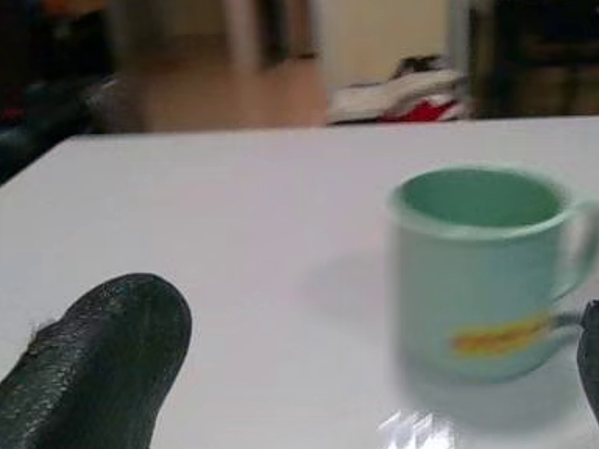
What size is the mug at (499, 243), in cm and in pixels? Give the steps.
Physical size ≈ 10.3 cm
Edge pixels: (499, 167), (499, 378)
Apparent size = 378 - 167 = 211 px
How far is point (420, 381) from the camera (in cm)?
29.7
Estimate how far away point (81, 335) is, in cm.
7.3
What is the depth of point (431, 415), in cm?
27.7
